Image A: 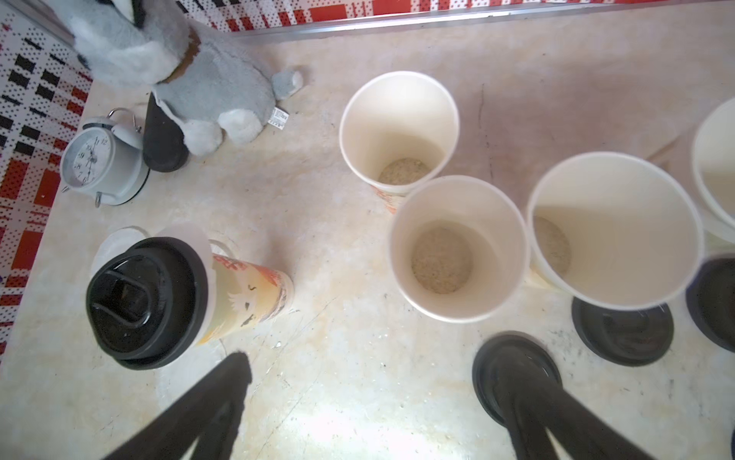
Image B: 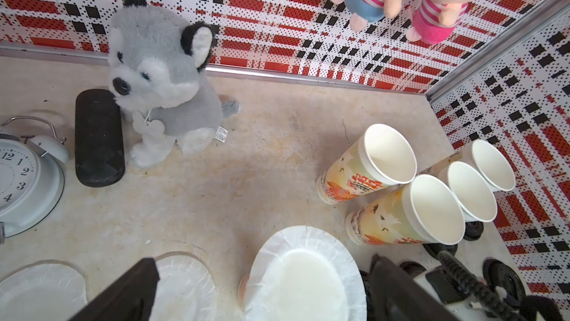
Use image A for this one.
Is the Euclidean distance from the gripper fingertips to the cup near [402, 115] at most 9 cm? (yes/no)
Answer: no
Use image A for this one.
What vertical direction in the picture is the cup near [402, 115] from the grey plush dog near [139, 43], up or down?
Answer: down
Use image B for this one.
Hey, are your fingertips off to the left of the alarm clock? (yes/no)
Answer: no
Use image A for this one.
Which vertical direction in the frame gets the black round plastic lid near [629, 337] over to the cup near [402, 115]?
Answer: up
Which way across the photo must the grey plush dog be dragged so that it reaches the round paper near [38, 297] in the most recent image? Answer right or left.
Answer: left
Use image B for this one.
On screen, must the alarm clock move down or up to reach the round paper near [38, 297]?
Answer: down
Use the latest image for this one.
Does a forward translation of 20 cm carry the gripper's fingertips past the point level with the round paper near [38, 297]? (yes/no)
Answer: yes
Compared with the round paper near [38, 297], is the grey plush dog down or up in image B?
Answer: up
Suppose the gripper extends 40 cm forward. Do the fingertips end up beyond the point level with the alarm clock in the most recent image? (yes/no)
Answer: yes
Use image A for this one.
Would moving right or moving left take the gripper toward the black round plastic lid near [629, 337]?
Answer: right
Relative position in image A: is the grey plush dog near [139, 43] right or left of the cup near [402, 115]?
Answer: left
